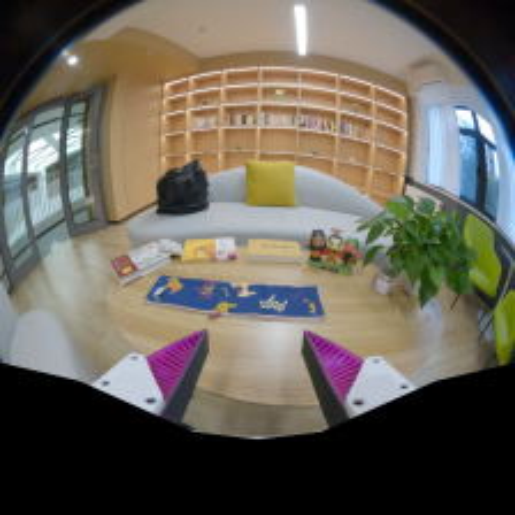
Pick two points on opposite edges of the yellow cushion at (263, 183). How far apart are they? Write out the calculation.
Real size ~ 35.9 cm
Edge pixels: (247, 183), (293, 183)
Apparent size = 293 - 247 = 46 px
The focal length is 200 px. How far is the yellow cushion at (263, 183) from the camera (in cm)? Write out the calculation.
Distance = focal length * real size / apparent size = 200 * 35.9 / 46 = 156.1 cm
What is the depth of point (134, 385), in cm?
6.5
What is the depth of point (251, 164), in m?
1.470
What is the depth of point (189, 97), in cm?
219.4
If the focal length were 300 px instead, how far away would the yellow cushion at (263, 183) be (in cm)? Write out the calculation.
Distance = focal length * real size / apparent size = 300 * 35.9 / 46 = 234.1 cm
